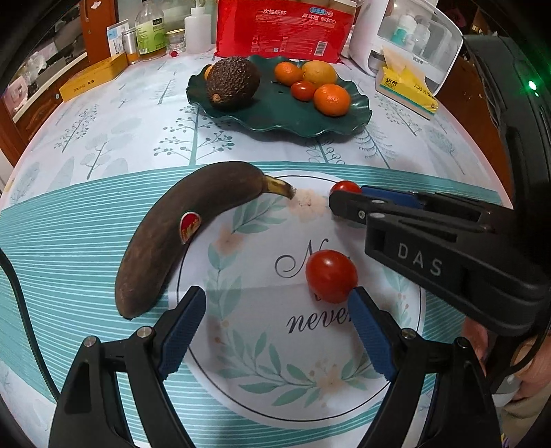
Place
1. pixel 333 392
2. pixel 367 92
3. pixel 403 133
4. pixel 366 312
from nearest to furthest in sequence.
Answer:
pixel 366 312, pixel 333 392, pixel 403 133, pixel 367 92

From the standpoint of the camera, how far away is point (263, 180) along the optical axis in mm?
156

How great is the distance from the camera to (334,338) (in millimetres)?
126

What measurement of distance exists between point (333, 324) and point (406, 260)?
86 mm

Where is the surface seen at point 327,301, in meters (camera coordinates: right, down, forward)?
(0.033, 0.041, 0.123)

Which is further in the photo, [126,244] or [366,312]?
[126,244]

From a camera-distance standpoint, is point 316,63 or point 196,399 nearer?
point 196,399

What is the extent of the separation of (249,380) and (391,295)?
0.121 m

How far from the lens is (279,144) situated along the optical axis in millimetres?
197

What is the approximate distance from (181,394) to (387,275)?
173 millimetres

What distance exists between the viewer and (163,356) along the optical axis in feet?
0.200

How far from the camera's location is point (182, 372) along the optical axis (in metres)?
0.104

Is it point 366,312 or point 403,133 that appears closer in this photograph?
point 366,312

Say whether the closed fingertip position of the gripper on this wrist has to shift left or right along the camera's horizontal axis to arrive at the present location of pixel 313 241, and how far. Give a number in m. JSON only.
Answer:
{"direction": "right", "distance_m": 0.029}

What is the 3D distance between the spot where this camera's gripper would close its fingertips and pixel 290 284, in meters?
0.014

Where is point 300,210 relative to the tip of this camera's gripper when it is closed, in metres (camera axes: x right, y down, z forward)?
(0.021, -0.053, 0.035)

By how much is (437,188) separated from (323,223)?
0.187 m

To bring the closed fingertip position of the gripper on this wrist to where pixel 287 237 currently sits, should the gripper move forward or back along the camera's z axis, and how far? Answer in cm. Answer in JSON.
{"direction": "forward", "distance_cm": 2.4}

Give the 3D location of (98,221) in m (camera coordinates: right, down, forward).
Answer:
(-0.154, -0.011, 0.138)

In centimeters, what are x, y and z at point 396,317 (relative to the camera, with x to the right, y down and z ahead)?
(9.5, 6.5, 13.6)

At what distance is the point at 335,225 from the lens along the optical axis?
0.539ft

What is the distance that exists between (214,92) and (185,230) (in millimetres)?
153

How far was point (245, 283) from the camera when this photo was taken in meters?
0.136

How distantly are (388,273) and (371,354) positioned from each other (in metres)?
0.091

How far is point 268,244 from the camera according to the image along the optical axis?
0.150 m

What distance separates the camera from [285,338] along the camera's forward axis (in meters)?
0.123

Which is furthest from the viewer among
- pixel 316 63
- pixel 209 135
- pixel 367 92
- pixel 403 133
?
pixel 367 92
